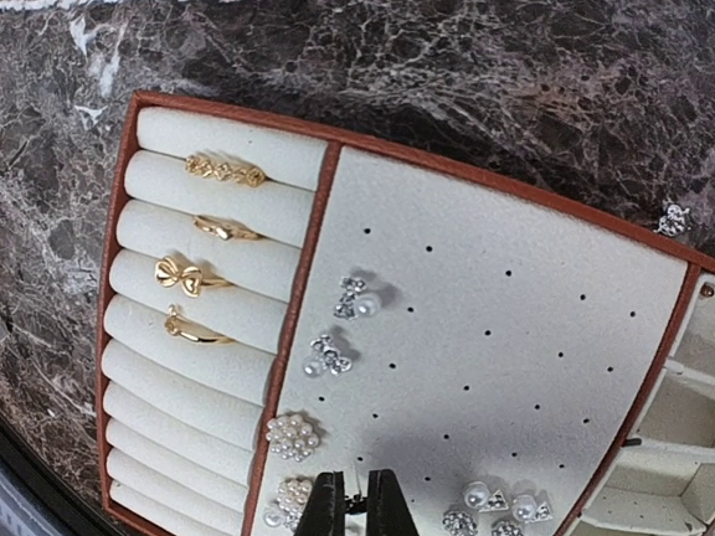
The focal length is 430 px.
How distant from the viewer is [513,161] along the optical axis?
107 millimetres

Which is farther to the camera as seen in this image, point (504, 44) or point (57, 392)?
point (57, 392)

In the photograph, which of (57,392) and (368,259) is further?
(57,392)

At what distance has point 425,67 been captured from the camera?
0.106 meters

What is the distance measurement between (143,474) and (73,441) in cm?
7.0

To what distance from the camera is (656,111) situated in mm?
95

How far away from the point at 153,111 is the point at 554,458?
14.0 centimetres

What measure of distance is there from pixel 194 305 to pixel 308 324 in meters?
0.032

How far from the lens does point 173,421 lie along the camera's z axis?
115 millimetres

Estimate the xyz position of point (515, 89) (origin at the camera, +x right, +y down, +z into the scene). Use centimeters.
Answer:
(4.3, -4.8, 10.3)

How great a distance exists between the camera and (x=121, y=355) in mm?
115

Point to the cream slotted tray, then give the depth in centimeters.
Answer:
[502,334], 9.2 centimeters

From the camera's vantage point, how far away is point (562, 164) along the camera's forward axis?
0.104 m

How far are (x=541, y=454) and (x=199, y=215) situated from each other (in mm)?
107

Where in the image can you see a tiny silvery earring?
(355, 499)

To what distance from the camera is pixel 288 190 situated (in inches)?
3.88

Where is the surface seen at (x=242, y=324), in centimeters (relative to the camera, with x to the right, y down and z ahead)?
(-2.9, 1.4, 10.5)

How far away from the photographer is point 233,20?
11.3 centimetres
